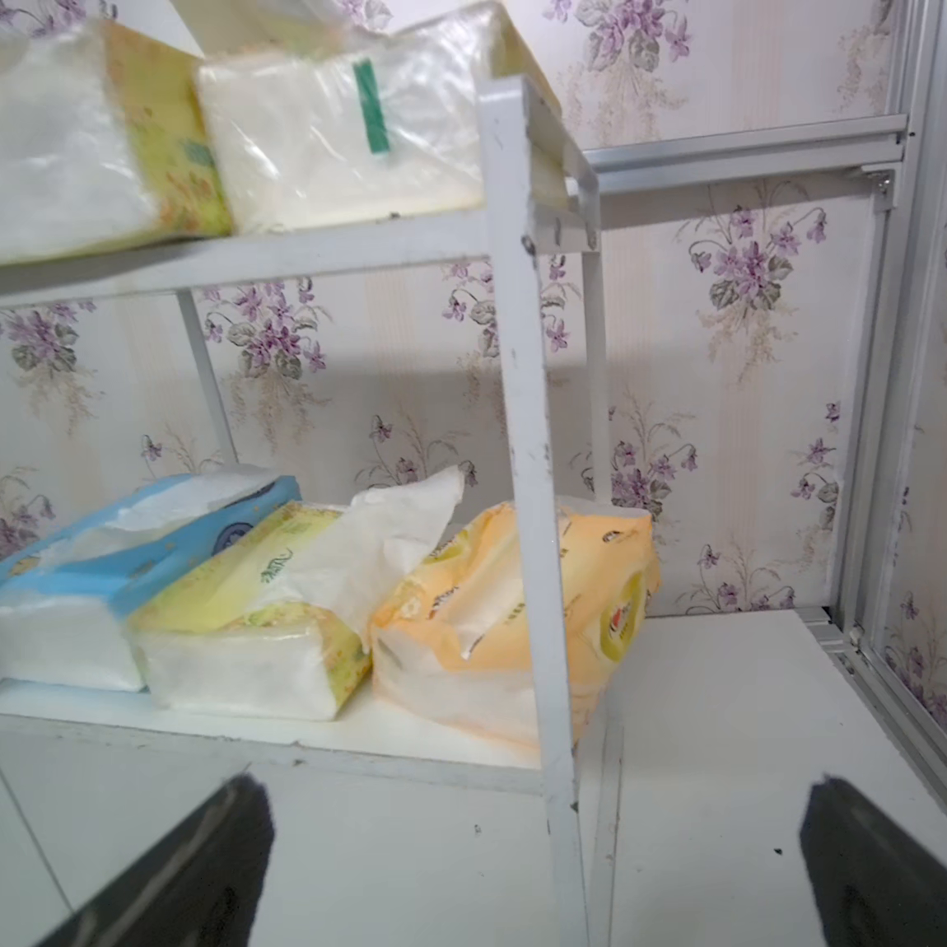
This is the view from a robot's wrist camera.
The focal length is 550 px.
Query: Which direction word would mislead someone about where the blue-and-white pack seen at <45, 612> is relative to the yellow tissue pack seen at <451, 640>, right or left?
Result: right
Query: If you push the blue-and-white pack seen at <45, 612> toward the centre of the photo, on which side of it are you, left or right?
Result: left
